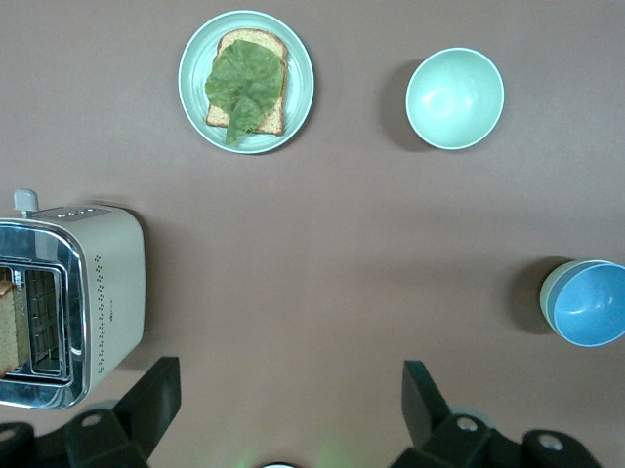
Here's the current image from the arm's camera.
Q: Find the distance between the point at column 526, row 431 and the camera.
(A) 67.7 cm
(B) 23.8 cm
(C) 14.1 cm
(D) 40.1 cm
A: A
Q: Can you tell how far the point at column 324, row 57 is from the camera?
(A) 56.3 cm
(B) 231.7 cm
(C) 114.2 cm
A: A
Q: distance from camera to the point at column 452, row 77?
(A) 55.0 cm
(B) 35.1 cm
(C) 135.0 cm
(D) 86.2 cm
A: A
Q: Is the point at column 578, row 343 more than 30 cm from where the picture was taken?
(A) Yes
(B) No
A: A
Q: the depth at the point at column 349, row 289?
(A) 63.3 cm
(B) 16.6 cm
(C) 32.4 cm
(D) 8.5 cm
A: A
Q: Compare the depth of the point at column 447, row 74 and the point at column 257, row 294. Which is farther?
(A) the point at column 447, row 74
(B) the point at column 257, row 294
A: B
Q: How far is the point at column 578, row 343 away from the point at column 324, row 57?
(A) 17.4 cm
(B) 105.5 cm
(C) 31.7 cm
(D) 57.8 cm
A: D
